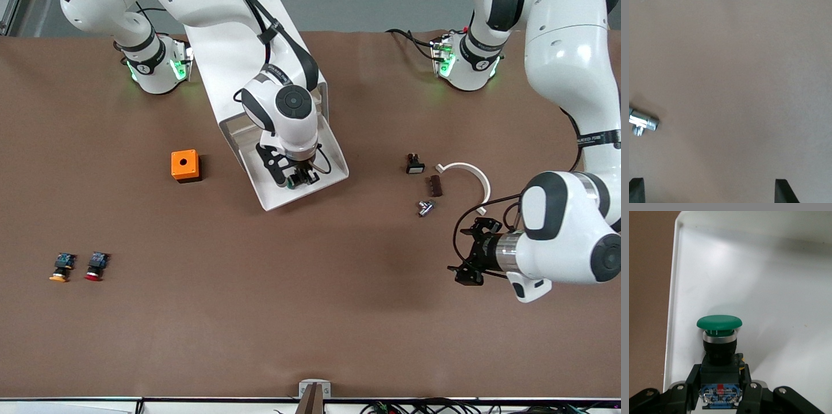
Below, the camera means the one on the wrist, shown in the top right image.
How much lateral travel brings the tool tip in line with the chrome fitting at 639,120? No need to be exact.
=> 12 cm to the left.
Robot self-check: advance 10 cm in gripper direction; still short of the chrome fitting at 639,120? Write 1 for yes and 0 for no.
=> 1
